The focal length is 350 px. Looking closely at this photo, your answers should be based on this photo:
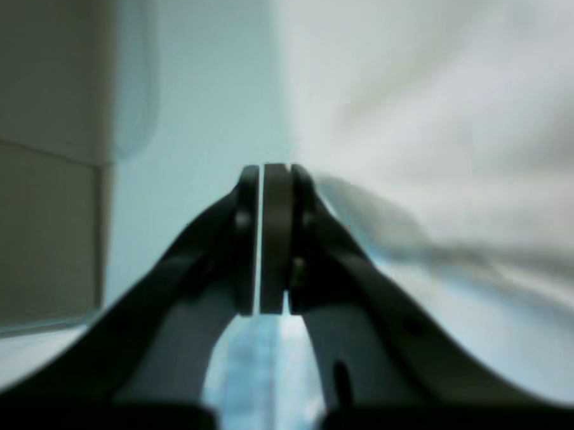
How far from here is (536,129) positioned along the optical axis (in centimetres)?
14.0

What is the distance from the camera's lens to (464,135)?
15.3 centimetres

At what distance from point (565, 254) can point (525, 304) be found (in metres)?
0.023

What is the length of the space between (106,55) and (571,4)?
267 mm

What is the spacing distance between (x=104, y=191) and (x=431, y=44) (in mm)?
222

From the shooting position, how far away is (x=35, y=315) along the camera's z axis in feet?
0.642

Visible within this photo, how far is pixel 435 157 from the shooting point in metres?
0.157

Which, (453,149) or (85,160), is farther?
(85,160)

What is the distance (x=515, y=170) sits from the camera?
0.464 feet

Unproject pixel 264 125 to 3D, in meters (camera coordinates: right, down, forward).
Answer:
(-0.014, -0.054, 0.207)

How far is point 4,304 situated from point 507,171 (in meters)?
0.256

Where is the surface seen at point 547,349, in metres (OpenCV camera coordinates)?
(0.095, 0.049, 0.128)

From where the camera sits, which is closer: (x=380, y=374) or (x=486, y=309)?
(x=380, y=374)

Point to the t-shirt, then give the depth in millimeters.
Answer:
[467, 108], 155 millimeters

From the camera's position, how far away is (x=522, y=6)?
15.2cm

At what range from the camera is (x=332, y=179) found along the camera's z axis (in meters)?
0.179

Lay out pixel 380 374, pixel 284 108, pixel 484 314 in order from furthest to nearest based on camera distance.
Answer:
pixel 284 108 → pixel 484 314 → pixel 380 374

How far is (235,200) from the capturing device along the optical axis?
98 mm
